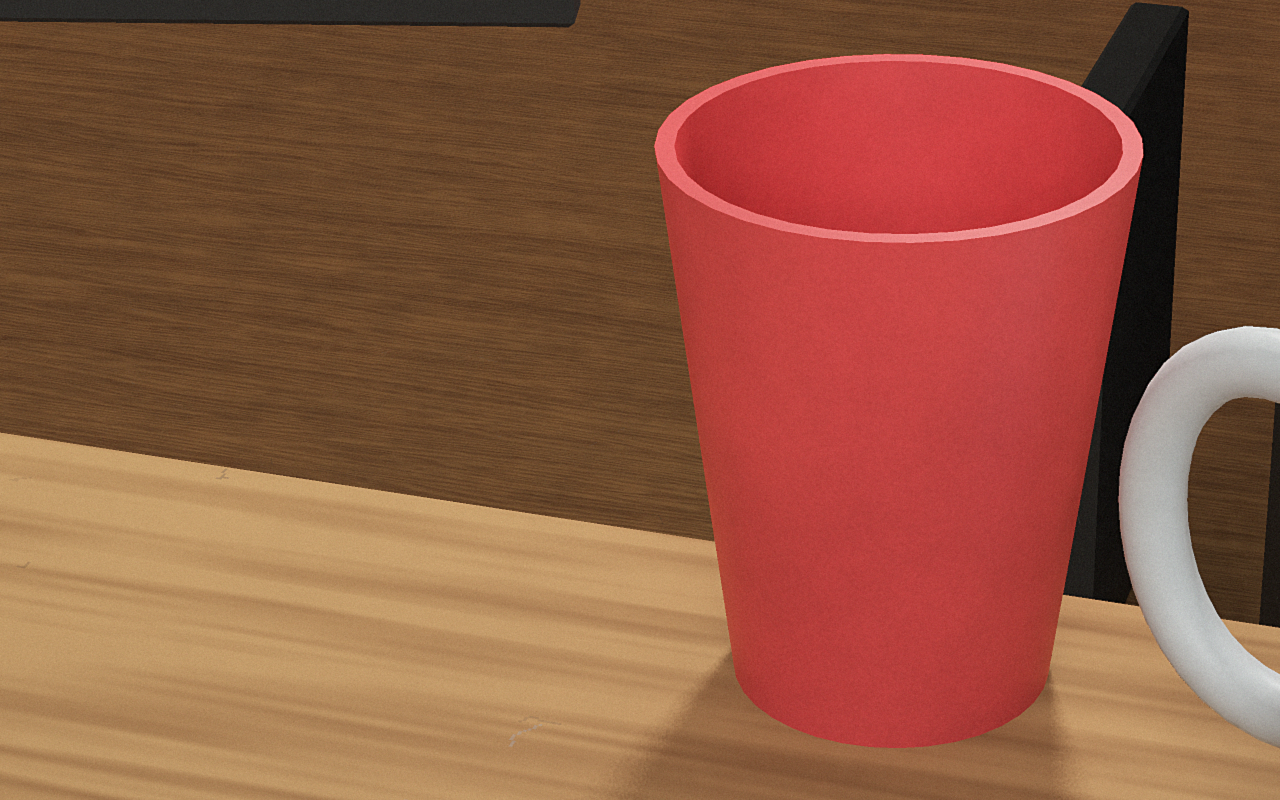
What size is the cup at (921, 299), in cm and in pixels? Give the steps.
True size ≈ 10.9 cm
Opposite edges: (884, 54), (987, 731)
Apparent size = √((987 - 884)² + (731 - 54)²) = 685 px
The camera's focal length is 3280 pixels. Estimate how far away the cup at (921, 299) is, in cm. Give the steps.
Depth = focal length · true size / apparent size = 3280 · 10.9 / 685 = 52.2 cm
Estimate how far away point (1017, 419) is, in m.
0.486
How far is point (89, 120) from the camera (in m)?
2.986
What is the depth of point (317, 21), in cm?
47.8
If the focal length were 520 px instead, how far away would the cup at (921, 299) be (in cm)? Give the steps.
Depth = focal length · true size / apparent size = 520 · 10.9 / 685 = 8.3 cm
